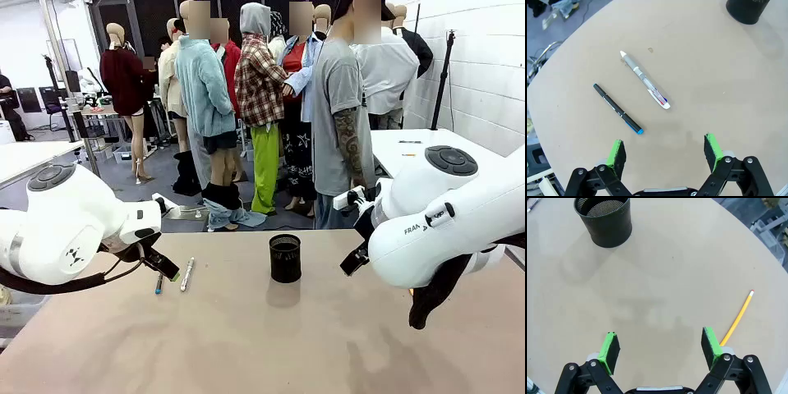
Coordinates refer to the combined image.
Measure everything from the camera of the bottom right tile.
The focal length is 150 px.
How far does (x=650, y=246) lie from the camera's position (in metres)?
0.257

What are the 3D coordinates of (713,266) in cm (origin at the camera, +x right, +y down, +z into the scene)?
(10.8, -6.3, 27.0)

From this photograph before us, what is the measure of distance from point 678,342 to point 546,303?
25.6 centimetres

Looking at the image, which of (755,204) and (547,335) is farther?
(755,204)

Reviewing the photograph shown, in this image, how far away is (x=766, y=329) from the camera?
0.912 ft

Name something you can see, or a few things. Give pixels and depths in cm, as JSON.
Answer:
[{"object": "holder", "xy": [605, 220], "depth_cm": 17.1}, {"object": "orange pencil", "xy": [737, 318], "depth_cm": 26.5}]

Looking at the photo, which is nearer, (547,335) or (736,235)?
(547,335)

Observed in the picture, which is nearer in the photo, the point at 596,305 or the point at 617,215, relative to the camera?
the point at 617,215

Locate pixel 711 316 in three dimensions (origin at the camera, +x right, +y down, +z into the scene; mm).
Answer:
(99, 33, 260)

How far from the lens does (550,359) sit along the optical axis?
0.211 m

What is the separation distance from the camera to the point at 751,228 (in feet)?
4.508

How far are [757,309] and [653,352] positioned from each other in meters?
0.246

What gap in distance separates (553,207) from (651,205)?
0.237m

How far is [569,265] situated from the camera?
0.764 ft

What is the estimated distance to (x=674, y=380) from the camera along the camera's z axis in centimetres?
24.0

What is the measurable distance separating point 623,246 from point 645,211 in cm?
9.2

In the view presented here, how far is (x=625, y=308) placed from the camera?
24.1 cm

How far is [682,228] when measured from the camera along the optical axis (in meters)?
0.270
